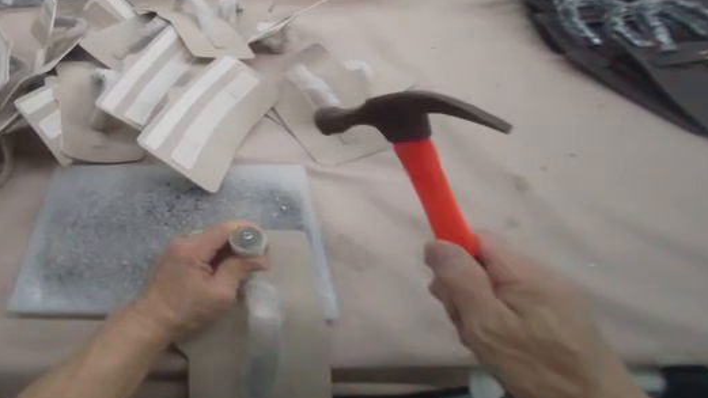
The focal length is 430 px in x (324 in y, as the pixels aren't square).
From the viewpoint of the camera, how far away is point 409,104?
11.73 inches

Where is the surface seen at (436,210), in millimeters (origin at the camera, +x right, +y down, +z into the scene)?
(47, 6, 327)

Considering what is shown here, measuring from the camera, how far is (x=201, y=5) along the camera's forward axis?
56.7 cm

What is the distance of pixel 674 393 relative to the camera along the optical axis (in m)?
0.585

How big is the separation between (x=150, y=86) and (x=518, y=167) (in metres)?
0.460

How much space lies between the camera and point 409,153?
0.316 meters

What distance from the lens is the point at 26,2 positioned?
60.7 centimetres

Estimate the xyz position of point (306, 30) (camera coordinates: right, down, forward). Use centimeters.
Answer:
(-5.7, -37.2, 71.4)

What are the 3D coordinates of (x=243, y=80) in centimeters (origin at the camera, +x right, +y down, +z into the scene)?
(-12.7, -19.6, 54.3)

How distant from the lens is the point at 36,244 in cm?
40.5

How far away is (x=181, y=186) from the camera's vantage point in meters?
0.478

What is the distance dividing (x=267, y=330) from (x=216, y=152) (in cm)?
23.2

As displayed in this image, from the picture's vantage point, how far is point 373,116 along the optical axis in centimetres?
30.3

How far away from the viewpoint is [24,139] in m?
0.469

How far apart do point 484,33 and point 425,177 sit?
627 millimetres
